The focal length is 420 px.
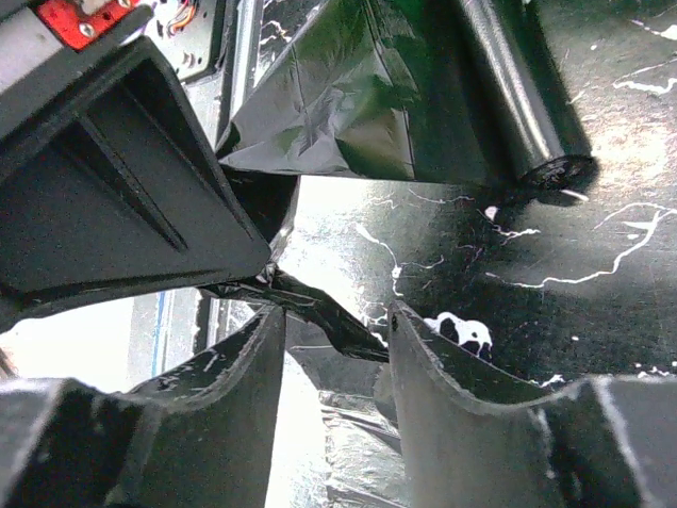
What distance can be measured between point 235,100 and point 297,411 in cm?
24.2

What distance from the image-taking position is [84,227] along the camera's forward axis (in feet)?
0.310

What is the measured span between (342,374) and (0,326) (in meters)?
0.186

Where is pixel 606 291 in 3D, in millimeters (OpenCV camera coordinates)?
(103, 14, 158)

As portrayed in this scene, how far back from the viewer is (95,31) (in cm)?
7.7

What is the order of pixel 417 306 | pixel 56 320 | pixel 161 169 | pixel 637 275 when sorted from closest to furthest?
pixel 161 169, pixel 637 275, pixel 417 306, pixel 56 320

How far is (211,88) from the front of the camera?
36.1 cm

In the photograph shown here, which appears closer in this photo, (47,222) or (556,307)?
(47,222)

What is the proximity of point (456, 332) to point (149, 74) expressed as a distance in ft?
0.532

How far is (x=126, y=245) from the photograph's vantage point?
0.339ft

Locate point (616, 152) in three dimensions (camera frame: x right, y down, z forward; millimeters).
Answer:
(108, -39, 159)

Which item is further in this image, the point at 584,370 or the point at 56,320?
the point at 56,320

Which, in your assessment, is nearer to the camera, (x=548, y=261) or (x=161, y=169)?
(x=161, y=169)

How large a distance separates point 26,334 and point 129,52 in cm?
75.4

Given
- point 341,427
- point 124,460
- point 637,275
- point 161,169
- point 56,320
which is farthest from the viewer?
point 56,320

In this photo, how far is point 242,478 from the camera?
64mm

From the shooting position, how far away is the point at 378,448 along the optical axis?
0.725ft

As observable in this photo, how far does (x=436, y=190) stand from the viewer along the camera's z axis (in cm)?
21.1

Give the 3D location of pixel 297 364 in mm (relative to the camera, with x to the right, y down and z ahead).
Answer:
(-26, 71, 266)

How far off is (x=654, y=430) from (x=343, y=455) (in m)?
0.229

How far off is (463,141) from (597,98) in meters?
0.058

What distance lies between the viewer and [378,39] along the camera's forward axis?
5.94 inches

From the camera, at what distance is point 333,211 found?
0.257 metres
